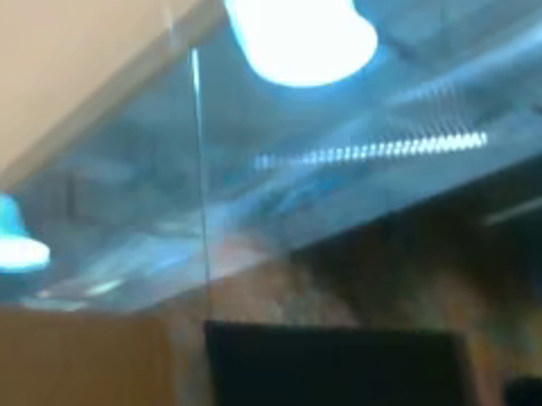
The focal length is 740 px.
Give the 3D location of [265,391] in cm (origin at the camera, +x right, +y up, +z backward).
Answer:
(-0.8, -27.6, -105.2)

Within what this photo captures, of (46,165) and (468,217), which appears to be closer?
(468,217)

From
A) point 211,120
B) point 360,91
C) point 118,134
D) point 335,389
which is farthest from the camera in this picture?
point 118,134

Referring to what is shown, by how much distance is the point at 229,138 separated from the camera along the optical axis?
4.824ft

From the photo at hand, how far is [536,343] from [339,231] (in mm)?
409

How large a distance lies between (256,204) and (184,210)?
0.507ft

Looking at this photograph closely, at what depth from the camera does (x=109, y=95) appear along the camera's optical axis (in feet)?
4.88

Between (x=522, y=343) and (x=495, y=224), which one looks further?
(x=495, y=224)

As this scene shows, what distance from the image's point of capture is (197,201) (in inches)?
57.96

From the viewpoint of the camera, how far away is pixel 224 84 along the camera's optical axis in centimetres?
147.4

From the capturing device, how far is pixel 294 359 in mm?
1082

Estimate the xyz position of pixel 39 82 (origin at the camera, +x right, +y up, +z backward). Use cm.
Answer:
(-49.4, 25.5, -160.8)

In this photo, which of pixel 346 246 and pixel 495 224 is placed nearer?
pixel 495 224

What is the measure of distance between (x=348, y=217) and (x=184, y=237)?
34.9 cm

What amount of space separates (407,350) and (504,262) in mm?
214

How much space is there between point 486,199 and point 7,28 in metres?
1.13

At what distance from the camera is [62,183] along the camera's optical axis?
1672 mm

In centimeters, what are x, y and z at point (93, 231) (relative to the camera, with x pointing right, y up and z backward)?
(-38.6, -6.4, -161.6)

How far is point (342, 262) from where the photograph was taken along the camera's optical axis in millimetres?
1351

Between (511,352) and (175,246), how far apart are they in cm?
69.3

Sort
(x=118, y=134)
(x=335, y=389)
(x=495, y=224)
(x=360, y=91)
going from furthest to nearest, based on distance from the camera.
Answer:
(x=118, y=134), (x=360, y=91), (x=495, y=224), (x=335, y=389)

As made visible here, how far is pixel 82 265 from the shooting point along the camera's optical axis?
5.330 feet

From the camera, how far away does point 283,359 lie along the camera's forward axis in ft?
3.54
